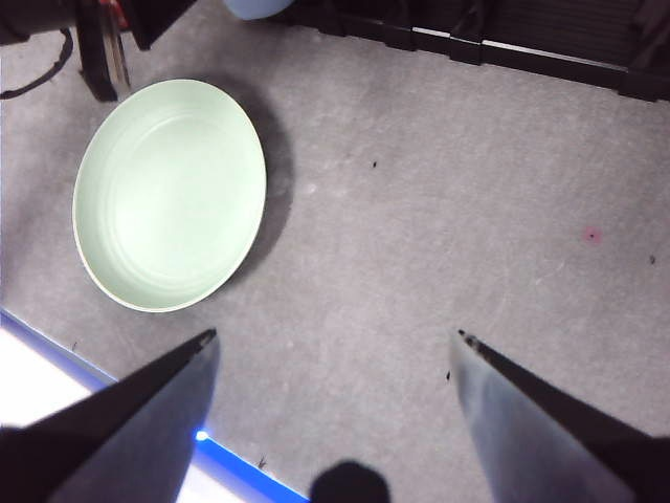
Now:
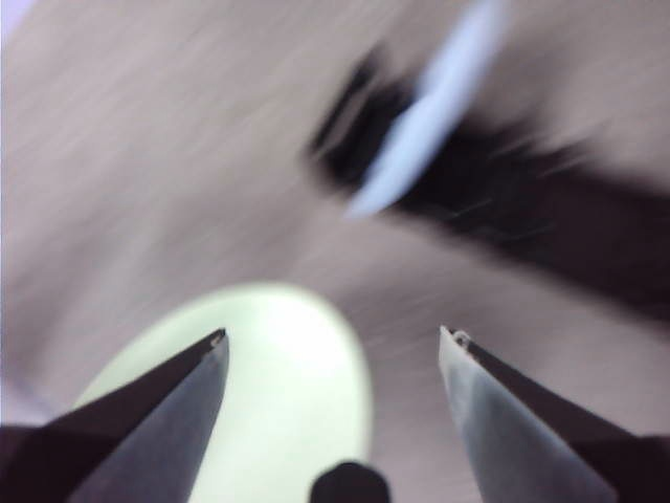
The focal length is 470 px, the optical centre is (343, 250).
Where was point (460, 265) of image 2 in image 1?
[404, 80]
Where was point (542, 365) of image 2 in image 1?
[510, 185]
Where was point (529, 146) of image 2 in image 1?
out of view
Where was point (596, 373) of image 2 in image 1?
[579, 184]
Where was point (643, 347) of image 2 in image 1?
[643, 141]
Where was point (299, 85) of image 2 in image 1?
out of view
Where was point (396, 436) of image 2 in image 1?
[341, 293]
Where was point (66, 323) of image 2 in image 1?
[1, 224]
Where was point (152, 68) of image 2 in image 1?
out of view
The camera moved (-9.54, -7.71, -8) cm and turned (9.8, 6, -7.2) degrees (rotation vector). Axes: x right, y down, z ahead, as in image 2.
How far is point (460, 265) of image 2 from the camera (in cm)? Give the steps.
In image 1: (404, 80)
Lens distortion: small
Corrected for the turn = (404, 80) rotated by (-9.8, -6, 7.2) degrees = (368, 173)
Shift in x = 368 - 460 = -92 px
Pixels from centre = 368 - 343 = 25 px
Depth = (focal length * move right - pixels from centre * move ahead) / shift = (470 * (-9.54) - 25 * (-8)) / (-92) = (-4483.8 - (-200)) / (-92) = -4283.8 / (-92) = 46.6 cm
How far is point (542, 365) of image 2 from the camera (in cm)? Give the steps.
In image 1: (510, 185)
Lens distortion: small
Corrected for the turn = (510, 185) rotated by (-9.8, -6, 7.2) degrees = (457, 284)
Shift in x = 457 - 542 = -85 px
Pixels from centre = 457 - 343 = 114 px
Depth = (focal length * move right - pixels from centre * move ahead) / shift = (470 * (-9.54) - 114 * (-8)) / (-85) = (-4483.8 - (-912)) / (-85) = -3571.8 / (-85) = 42.0 cm
